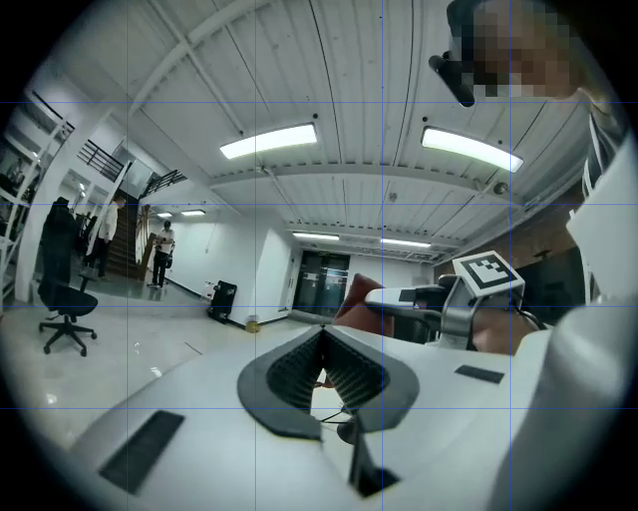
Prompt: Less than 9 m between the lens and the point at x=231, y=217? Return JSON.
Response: {"result": true}

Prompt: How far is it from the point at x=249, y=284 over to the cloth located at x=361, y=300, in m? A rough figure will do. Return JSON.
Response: {"result_m": 3.3}

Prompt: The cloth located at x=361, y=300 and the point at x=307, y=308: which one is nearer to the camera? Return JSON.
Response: {"result": "cloth located at x=361, y=300"}

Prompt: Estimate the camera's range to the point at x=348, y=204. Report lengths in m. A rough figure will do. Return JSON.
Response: {"result_m": 2.9}

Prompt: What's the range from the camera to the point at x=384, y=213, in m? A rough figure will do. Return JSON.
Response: {"result_m": 3.0}

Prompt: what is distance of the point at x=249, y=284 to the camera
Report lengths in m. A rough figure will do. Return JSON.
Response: {"result_m": 3.1}

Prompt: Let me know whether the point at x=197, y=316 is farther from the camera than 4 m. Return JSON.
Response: {"result": false}

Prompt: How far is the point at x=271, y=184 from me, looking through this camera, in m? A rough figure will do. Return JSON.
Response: {"result_m": 2.6}

